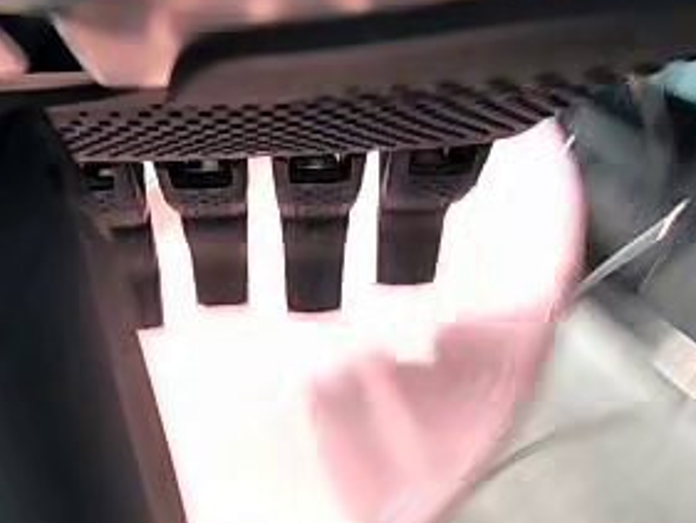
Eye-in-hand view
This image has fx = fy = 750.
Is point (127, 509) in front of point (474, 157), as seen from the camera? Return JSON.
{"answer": true}

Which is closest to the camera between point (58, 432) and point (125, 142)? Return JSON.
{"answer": "point (58, 432)"}

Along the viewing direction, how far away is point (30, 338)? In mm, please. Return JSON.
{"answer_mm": 50}

